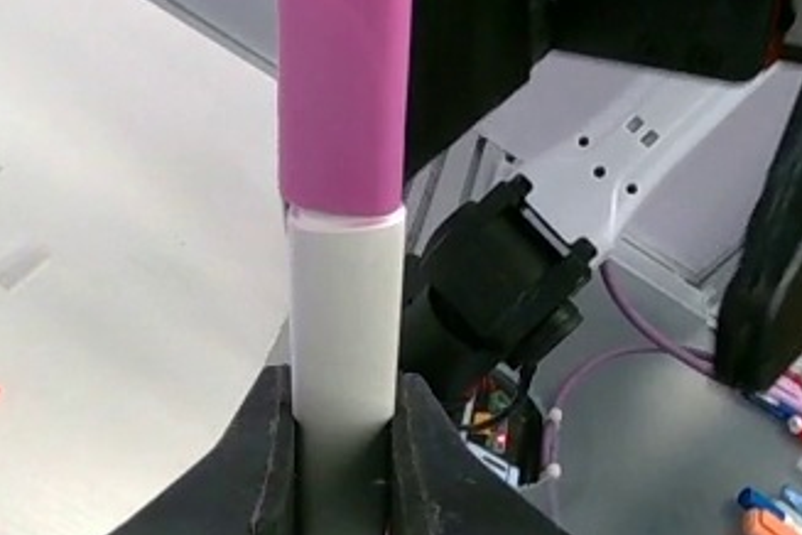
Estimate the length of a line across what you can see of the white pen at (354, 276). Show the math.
True span ≈ 1.2 cm
Edges: (290, 276), (400, 276)
Apparent span = 400 - 290 = 110 px
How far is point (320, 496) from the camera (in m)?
0.120
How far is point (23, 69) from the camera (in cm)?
60.8
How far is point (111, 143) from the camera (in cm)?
60.6
